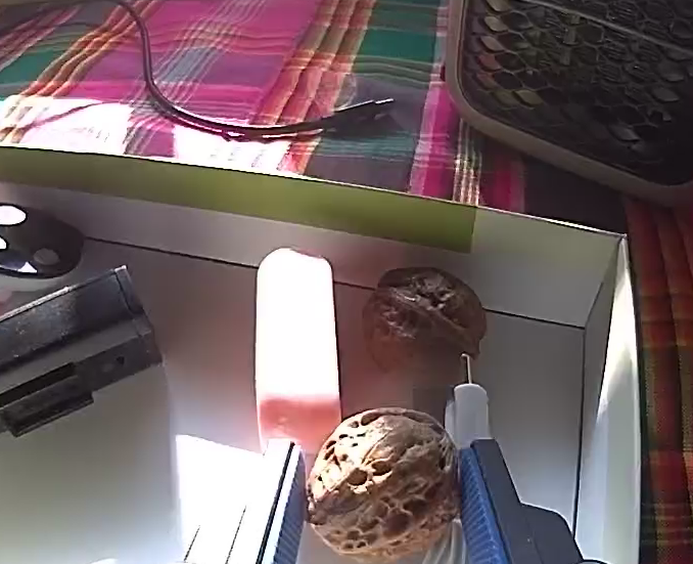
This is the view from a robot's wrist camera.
Is the spot at x=583, y=256 nearer than 30 centimetres to the camera or not? Return a boolean.
Answer:
true
Need the camera-distance difference: the spot at x=191, y=354 minus the spot at x=6, y=559. Roughly is fine. Don't use digits.
Answer:
four centimetres
depth of the spot at x=449, y=231
Roughly is fine. Don't use digits.
Answer:
sixteen centimetres
Tell me how much more distant the spot at x=503, y=50 is than the spot at x=514, y=408. Roughly is fine. Don't use digits.
Answer:
five centimetres
distance from camera to the spot at x=527, y=36? Roughly is fine. Don't use digits.
Answer:
nineteen centimetres
how far away is the spot at x=514, y=408 from the spot at x=6, y=559
Roughly is fine. Don't use digits.
Answer:
thirteen centimetres
what's the real distance the spot at x=503, y=50 to the spot at x=449, y=231
Roughly is fine. Don't use digits.
Answer:
eight centimetres
